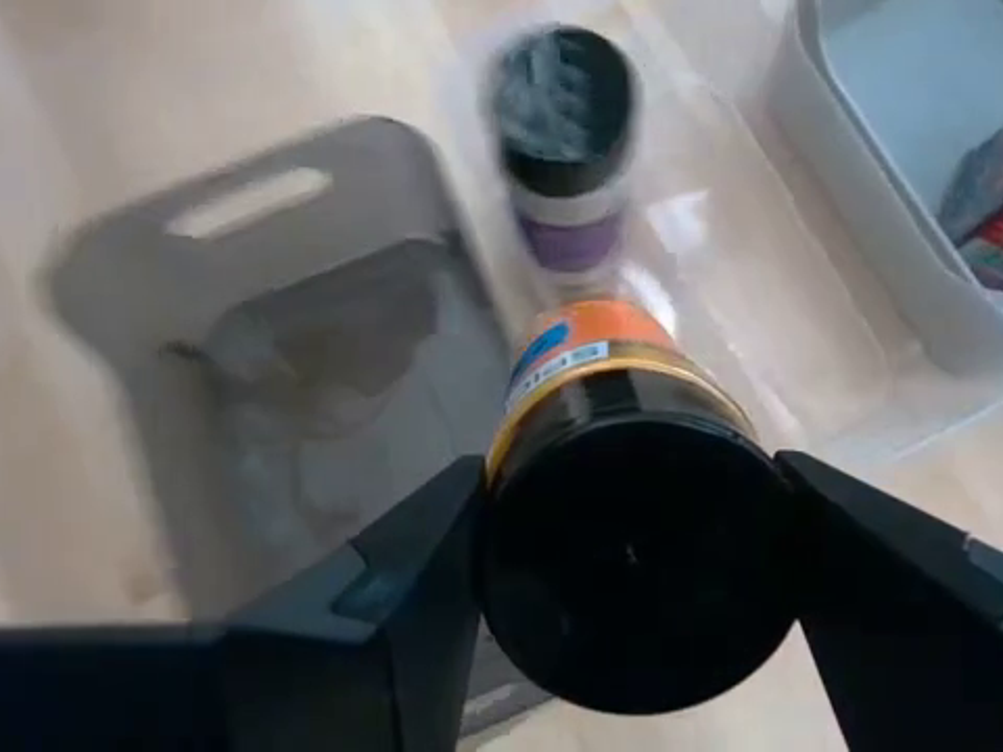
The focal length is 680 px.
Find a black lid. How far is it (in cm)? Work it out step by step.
Position in the image: (563, 97)
Edges: (494, 111), (634, 111)
Span in the image = 634 − 494 = 140 px
Actual span ≈ 4.0 cm
Distance = focal length × actual span / span in the image = 680 × 4.0 / 140 = 19.4 cm
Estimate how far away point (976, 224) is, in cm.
26.0
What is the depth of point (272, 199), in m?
0.26
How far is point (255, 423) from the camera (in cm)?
29.2
